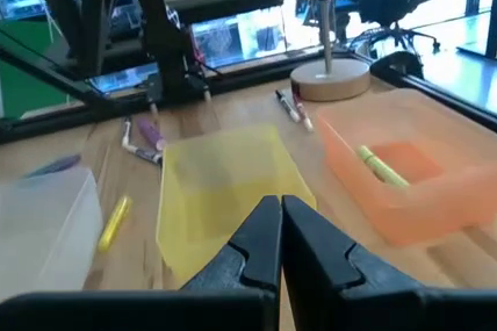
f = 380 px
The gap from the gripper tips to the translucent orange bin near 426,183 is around twenty-two centimetres.
